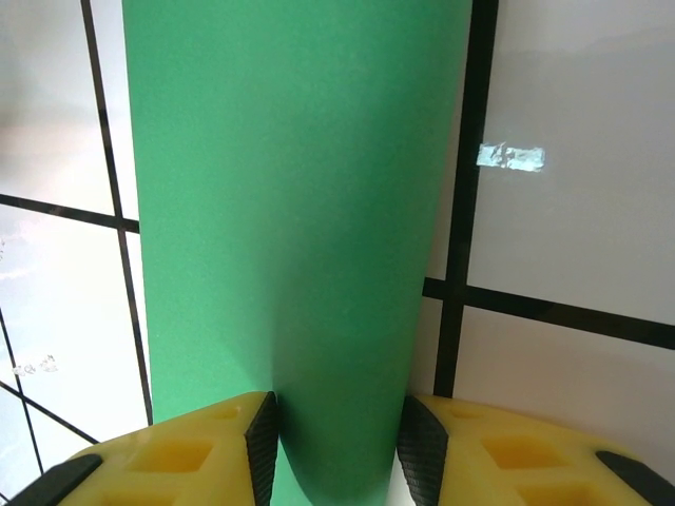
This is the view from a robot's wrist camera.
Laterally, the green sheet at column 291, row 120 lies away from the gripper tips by 0.4 in to the left.
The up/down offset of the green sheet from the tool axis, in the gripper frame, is 2.4 in up.
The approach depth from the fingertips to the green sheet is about 0.4 in.
